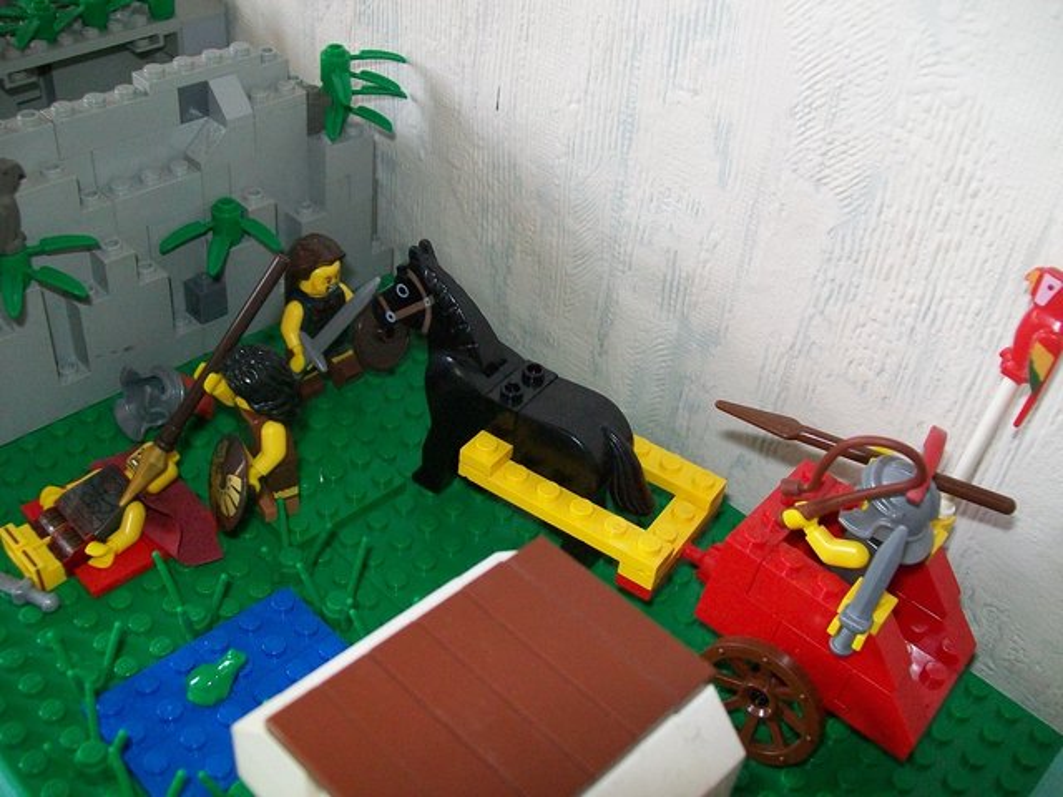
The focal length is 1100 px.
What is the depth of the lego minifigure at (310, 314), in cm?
27.8
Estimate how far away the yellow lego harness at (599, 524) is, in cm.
23.7
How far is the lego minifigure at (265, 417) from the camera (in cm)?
24.1
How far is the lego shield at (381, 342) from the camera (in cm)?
28.0
